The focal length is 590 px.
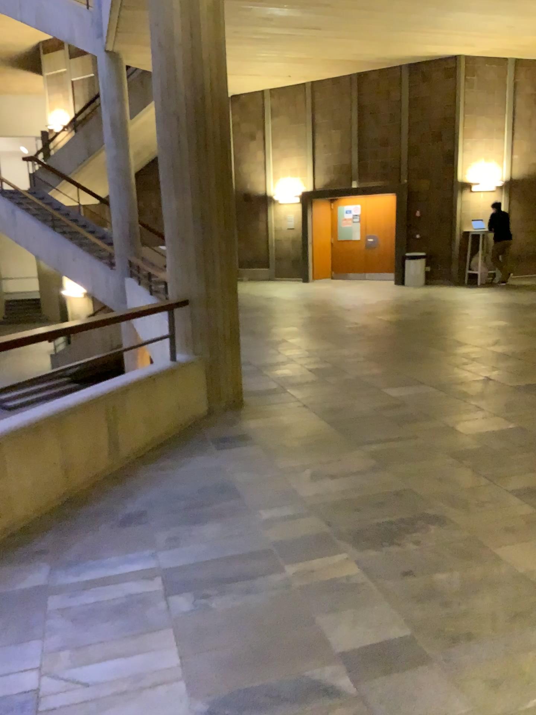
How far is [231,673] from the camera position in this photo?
75.6 inches

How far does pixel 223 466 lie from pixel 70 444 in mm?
890

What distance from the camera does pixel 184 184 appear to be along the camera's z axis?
4254mm

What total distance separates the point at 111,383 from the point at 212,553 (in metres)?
1.48

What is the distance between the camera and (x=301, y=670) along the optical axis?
192 centimetres

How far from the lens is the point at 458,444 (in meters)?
3.79

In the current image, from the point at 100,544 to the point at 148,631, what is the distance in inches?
27.2

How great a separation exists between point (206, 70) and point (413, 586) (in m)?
3.70

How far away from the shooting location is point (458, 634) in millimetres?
2066

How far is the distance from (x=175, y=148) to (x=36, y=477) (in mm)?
2453

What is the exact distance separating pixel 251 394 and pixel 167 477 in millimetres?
1625

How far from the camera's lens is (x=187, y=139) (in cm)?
422

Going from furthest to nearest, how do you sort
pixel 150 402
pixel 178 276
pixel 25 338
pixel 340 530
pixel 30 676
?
pixel 178 276, pixel 150 402, pixel 25 338, pixel 340 530, pixel 30 676

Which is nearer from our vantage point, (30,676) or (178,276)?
(30,676)

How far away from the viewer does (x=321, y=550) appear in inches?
103

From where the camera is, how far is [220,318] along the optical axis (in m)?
4.61

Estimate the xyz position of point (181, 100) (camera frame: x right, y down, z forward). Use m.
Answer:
(-0.60, -1.74, 4.16)

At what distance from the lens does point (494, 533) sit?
8.85 ft

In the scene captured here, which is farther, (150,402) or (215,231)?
(215,231)

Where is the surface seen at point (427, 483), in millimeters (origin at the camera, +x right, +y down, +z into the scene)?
(873, 727, 3240)

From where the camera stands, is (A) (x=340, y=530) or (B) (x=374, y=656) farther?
(A) (x=340, y=530)

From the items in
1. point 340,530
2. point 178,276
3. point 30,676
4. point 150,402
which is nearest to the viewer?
point 30,676

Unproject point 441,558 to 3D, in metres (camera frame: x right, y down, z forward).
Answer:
(0.74, 0.88, 2.52)
